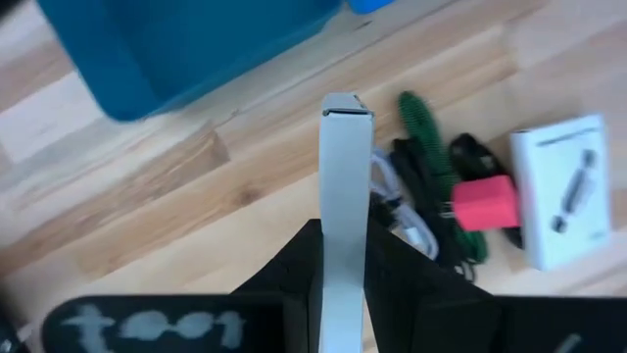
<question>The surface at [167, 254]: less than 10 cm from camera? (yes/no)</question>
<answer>no</answer>
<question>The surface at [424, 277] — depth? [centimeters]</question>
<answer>6.7 cm</answer>
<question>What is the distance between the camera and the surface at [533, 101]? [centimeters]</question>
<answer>27.7 cm</answer>
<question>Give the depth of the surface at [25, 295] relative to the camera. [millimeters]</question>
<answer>320 mm</answer>
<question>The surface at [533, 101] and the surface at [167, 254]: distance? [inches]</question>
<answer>14.5 in</answer>
